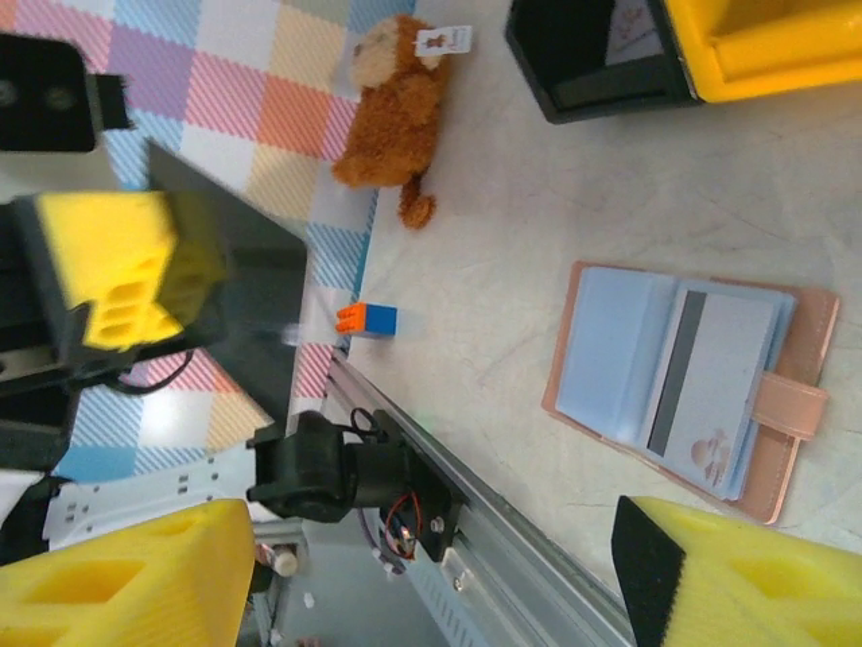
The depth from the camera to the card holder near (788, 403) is 21.7 centimetres.
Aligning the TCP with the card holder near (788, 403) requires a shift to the right.
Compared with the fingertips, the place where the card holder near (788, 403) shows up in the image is higher.
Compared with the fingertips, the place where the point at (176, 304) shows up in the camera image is higher.
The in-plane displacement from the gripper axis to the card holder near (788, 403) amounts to 14.9 centimetres right and 5.3 centimetres down.
